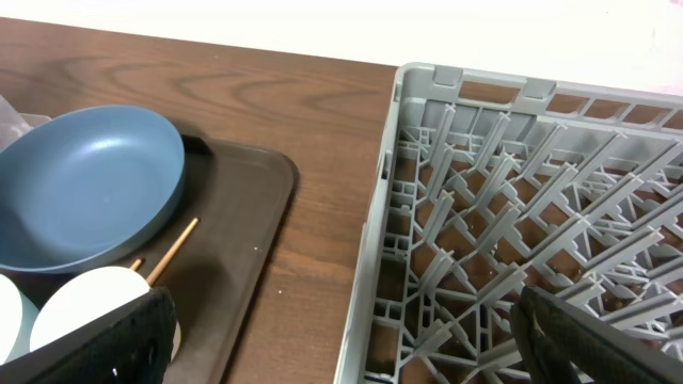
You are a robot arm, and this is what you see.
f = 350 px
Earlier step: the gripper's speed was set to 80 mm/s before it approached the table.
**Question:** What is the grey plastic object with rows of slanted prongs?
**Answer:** It is a dish rack.

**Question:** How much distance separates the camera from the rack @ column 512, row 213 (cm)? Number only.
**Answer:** 27.9

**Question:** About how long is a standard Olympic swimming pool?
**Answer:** A standard Olympic swimming pool is 50 metres long.

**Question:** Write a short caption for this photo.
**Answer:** A robot gripper's view of a tray of dishes next to an empty dish rack.

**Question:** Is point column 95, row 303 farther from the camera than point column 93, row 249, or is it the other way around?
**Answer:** point column 93, row 249

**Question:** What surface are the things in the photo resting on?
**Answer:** They are on a brown wooden tabletop with a visible grain.

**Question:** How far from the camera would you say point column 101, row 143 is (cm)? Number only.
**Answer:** 41.0

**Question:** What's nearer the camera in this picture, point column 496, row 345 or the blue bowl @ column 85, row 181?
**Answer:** point column 496, row 345

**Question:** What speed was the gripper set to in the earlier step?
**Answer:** The gripper was set to 80 mm/s.

